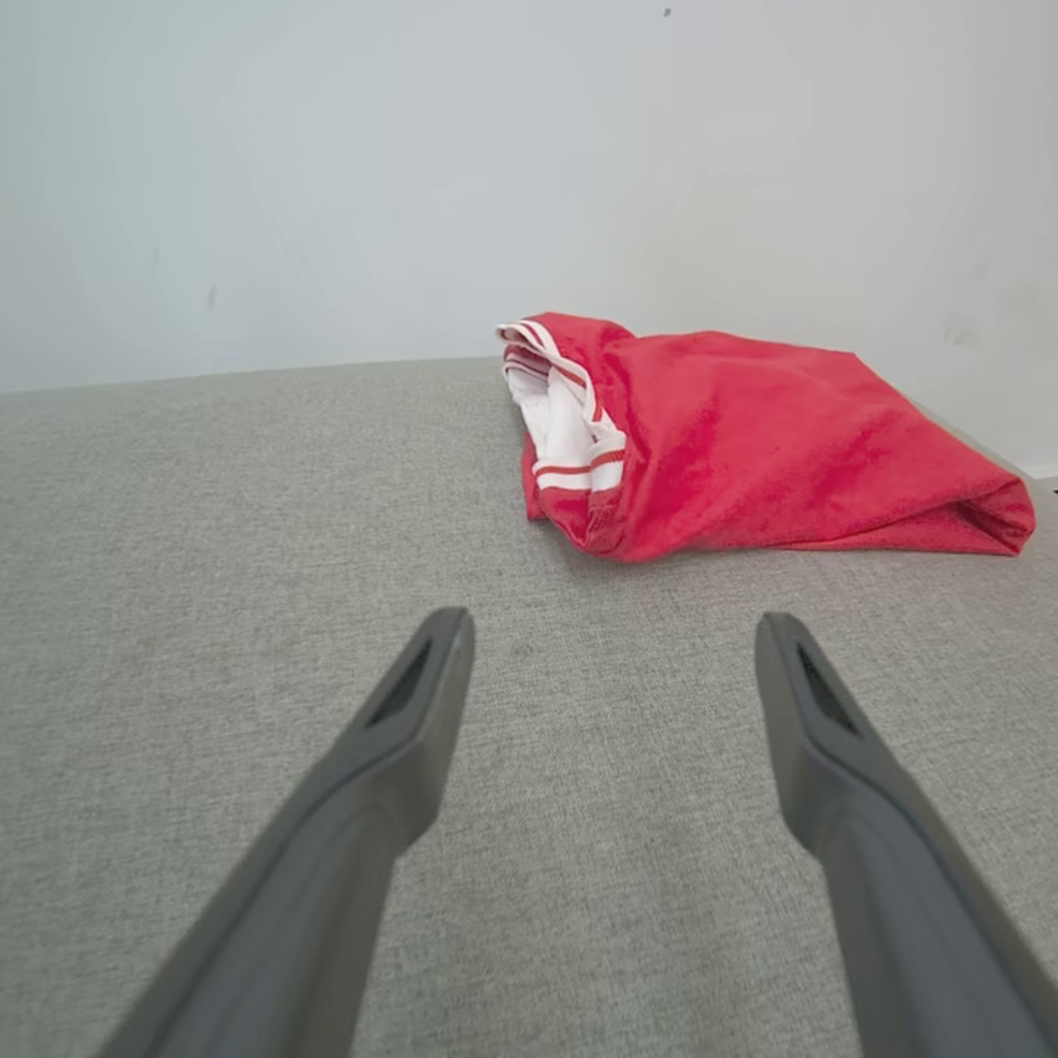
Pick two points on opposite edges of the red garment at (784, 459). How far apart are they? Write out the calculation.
Actual span ≈ 20.4 cm
Edge pixels: (528, 430), (1025, 487)
Span in pixels = √((1025 − 528)² + (487 − 430)²) = 500 px
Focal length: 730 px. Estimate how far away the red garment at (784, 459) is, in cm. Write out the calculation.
Depth = focal length × actual span / span in pixels = 730 × 20.4 / 500 = 29.8 cm
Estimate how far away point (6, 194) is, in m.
0.51
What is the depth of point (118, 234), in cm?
54.3
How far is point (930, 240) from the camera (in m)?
0.71
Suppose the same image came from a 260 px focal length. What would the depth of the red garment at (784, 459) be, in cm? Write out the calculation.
Depth = focal length × actual span / span in pixels = 260 × 20.4 / 500 = 10.6 cm
